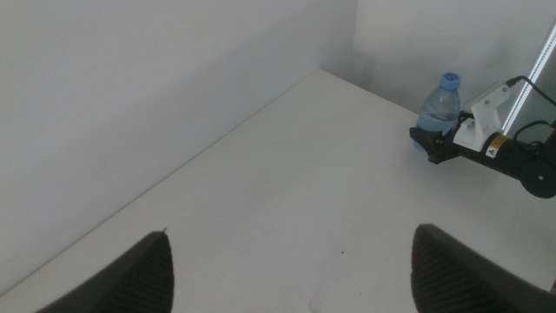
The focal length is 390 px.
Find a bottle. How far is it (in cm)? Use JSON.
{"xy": [439, 116], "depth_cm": 67.2}
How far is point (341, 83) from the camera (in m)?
0.91
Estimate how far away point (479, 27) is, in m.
0.79
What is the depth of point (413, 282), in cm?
11.7
